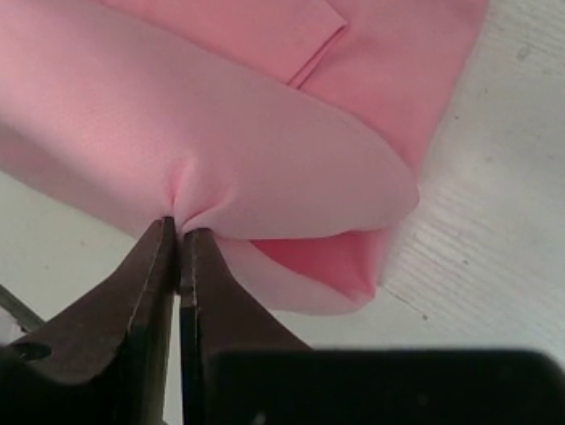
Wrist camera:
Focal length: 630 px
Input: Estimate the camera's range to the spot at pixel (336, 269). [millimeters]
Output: ~317 millimeters
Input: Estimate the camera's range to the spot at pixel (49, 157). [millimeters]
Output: ~174 millimeters
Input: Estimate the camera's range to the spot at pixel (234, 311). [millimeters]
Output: ~93 millimeters
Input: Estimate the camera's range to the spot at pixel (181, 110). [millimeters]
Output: ~158 millimeters
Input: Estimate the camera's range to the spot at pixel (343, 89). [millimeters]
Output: ~316 millimeters
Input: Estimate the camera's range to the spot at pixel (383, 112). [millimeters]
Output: ~311 millimeters
